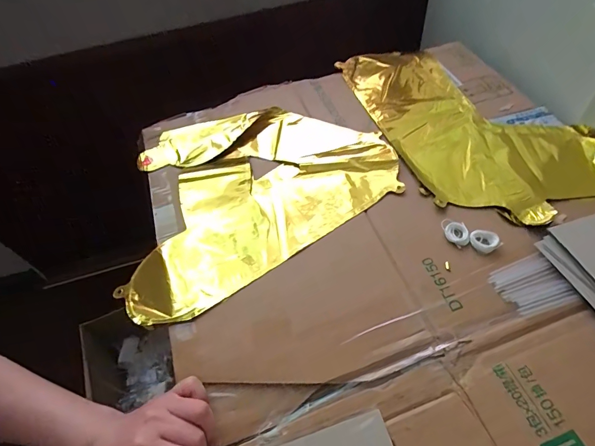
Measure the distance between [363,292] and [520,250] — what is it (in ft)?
0.594

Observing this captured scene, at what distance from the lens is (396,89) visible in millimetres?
596

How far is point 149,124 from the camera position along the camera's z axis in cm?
59.1

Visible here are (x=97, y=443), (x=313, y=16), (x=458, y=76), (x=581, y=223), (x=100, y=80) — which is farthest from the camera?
(x=313, y=16)

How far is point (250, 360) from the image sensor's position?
0.362m

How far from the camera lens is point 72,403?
0.339 metres

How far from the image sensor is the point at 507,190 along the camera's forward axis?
452 millimetres

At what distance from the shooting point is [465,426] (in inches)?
12.16

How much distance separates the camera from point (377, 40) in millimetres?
1049

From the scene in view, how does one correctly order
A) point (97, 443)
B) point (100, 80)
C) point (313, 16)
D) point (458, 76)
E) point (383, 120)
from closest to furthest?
point (97, 443) < point (100, 80) < point (383, 120) < point (458, 76) < point (313, 16)

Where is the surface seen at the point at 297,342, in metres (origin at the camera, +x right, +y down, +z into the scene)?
(0.000, 0.120, 0.367)

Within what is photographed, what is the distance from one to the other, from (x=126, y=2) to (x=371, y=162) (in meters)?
0.319

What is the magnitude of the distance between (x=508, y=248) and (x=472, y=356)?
0.135 m

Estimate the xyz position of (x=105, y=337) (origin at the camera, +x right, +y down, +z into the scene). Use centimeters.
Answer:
(-50.2, 29.9, 97.2)

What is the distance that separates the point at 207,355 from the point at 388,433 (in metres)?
0.182

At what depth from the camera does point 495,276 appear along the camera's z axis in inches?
15.22

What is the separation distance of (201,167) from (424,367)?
37.5 cm

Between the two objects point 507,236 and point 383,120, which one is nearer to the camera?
point 507,236

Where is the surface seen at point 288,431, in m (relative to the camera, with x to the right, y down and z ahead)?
(-0.008, 0.182, 0.322)

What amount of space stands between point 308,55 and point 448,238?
2.562 ft

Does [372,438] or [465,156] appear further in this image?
[465,156]

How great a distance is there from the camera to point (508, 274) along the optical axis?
38.7 centimetres

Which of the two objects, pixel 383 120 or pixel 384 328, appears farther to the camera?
pixel 383 120
